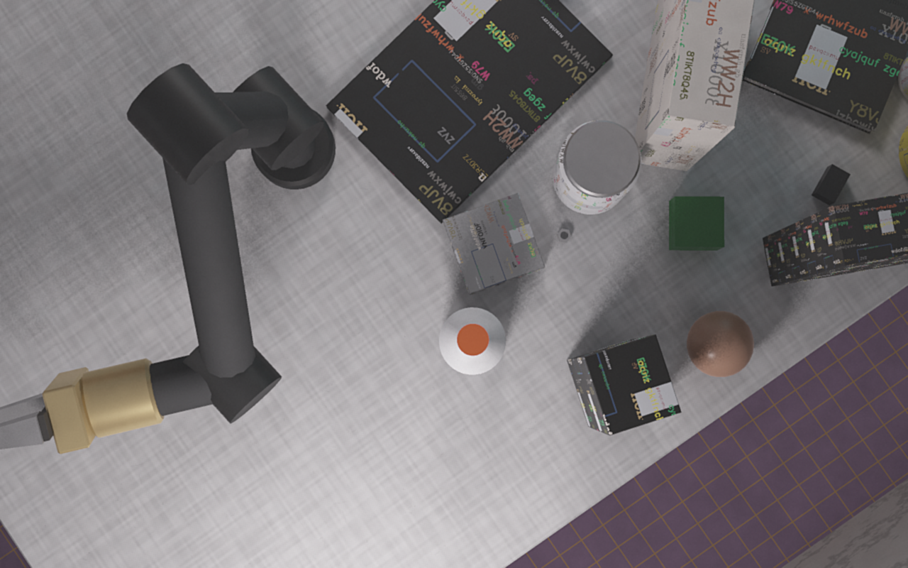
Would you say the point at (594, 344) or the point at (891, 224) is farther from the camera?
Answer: the point at (594, 344)
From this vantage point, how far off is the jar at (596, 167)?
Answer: about 4.4 feet
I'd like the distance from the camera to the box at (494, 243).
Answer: about 4.7 feet
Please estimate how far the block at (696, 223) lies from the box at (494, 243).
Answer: about 0.7 feet
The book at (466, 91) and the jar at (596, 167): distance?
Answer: about 0.6 feet
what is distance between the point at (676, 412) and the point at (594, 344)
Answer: about 0.7 feet
